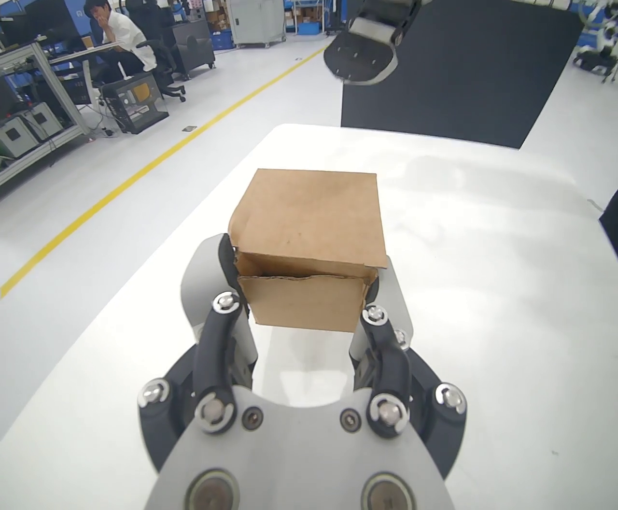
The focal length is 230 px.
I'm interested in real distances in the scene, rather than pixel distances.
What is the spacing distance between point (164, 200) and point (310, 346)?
5.493 feet

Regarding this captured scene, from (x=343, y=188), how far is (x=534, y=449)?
249 mm

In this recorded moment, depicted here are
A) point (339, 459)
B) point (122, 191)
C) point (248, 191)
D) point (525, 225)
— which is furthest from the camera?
point (122, 191)

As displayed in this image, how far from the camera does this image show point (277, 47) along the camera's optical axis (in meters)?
4.758

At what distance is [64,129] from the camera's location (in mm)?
2073

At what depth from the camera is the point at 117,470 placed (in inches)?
6.72

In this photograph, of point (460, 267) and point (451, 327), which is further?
point (460, 267)

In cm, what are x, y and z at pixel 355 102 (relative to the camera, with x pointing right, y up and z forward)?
(22.9, 66.3, 95.8)

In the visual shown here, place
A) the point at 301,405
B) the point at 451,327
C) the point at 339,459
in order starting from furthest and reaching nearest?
the point at 451,327
the point at 301,405
the point at 339,459

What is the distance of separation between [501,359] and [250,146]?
2108mm

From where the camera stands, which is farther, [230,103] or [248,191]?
[230,103]

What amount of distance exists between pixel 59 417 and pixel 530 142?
2.921 m

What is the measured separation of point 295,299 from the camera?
12.9 centimetres

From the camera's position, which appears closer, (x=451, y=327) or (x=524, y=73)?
(x=451, y=327)

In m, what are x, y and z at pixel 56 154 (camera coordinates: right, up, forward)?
(-2.529, 1.065, 2.169)

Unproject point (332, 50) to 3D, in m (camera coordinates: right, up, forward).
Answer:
(0.027, 0.180, 0.191)

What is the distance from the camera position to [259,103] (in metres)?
2.591

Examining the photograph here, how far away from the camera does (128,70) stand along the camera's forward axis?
2230 mm

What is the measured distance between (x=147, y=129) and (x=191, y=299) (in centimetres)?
308.7

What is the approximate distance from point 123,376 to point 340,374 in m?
0.213

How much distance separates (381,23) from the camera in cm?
17.3

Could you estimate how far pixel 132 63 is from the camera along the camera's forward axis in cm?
224.6

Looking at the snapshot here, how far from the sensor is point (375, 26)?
6.88 inches
